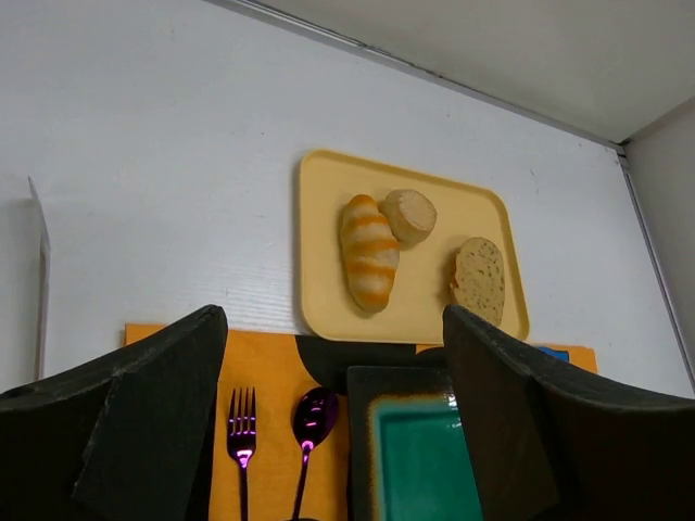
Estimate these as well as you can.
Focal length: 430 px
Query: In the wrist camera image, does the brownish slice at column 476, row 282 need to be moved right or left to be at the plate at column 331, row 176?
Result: Left.
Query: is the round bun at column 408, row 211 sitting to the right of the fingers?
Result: Yes.
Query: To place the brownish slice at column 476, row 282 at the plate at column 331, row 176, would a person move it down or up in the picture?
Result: Up.
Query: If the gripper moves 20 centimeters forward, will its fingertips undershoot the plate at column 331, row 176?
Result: Yes.
